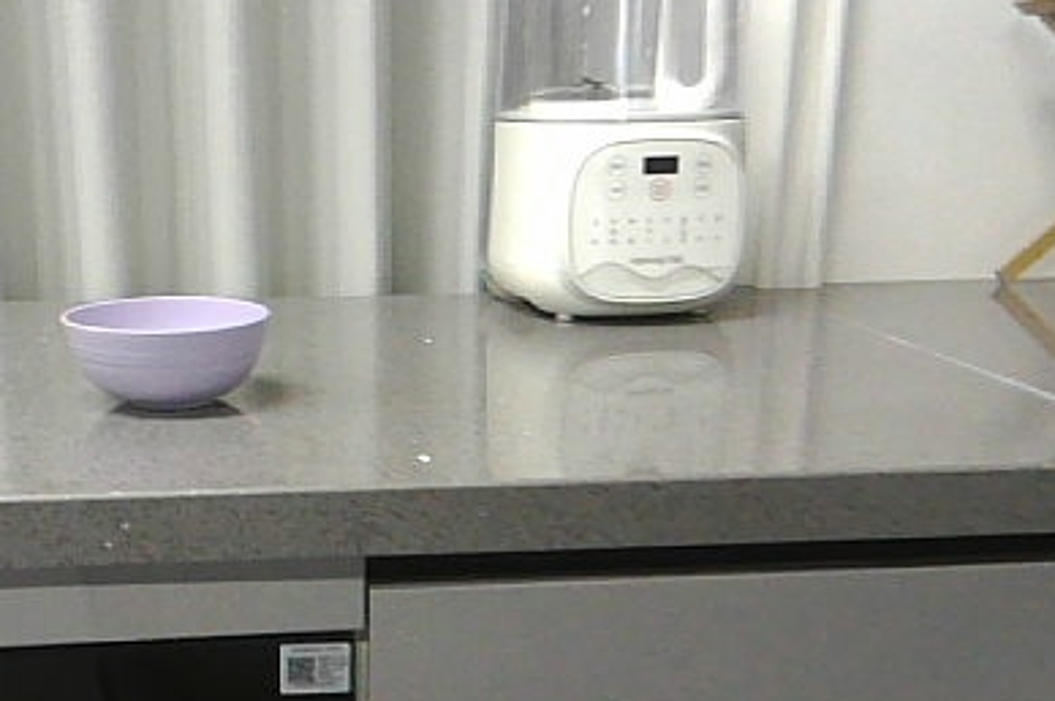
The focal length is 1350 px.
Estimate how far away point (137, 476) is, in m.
0.714
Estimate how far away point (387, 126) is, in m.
1.279
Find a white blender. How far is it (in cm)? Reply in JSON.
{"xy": [615, 202], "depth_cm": 108.3}
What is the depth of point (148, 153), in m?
1.273
